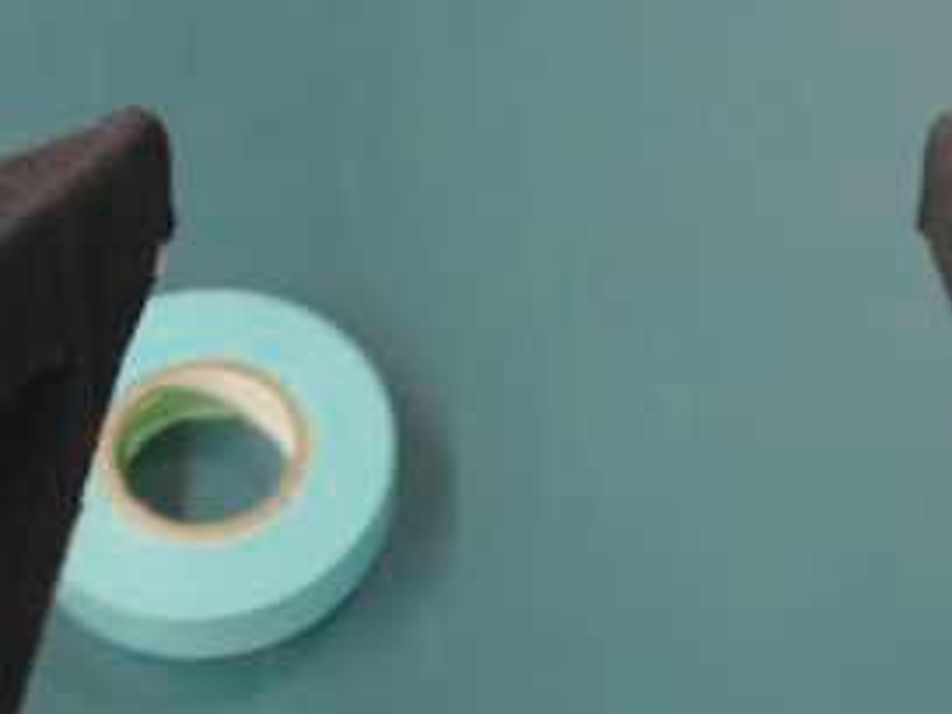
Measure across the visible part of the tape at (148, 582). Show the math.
True span ≈ 5.3 cm
Edge pixels: (191, 660), (294, 308)
Span in the image = √((294 − 191)² + (660 − 308)²) = 367 px
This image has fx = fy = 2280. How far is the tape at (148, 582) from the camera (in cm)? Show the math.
Depth = focal length × true span ÷ span in the image = 2280 × 5.3 ÷ 367 = 32.9 cm
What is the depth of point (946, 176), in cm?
15.0
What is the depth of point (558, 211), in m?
0.363
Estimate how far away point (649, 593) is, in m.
0.318
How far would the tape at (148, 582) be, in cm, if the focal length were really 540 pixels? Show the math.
Depth = focal length × true span ÷ span in the image = 540 × 5.3 ÷ 367 = 7.8 cm
